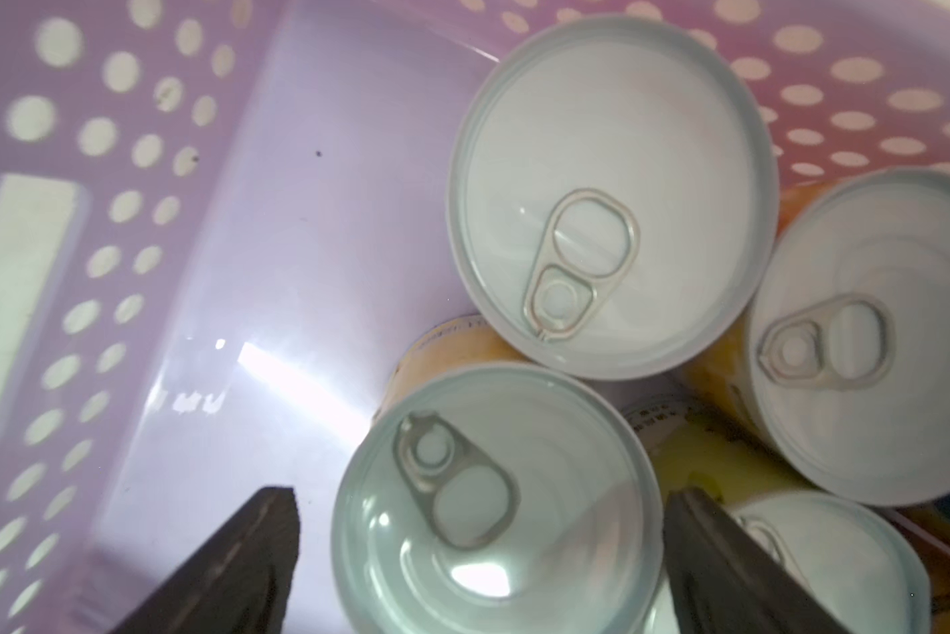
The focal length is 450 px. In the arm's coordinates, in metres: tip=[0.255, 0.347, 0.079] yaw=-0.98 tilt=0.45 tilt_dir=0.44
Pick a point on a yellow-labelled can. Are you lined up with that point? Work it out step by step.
Yellow-labelled can: pixel (495, 512)
Going straight down, the gripper lands at: (490, 500)
Gap right in the image ≈ 0.001 m
Gap up in the image ≈ -0.003 m
Image right, in the arm's axes = (cos(yaw), sin(yaw)) = (cos(-0.98), sin(-0.98)) = (0.557, -0.830)
Image up, in the arm's axes = (-sin(yaw), cos(yaw)) = (0.830, 0.557)
Move = gap right × image right + gap up × image up = 0.001 × (0.557, -0.830) + (-0.003) × (0.830, 0.557) = (-0.002, -0.003) m
Goal = tip + move = (0.255, 0.347) + (-0.002, -0.003) = (0.253, 0.344) m
Length of the move = √((-0.002)² + (-0.003)²) = 0.004 m
Lined up (within 0.02 m)? 0.004 < 0.02, so yes
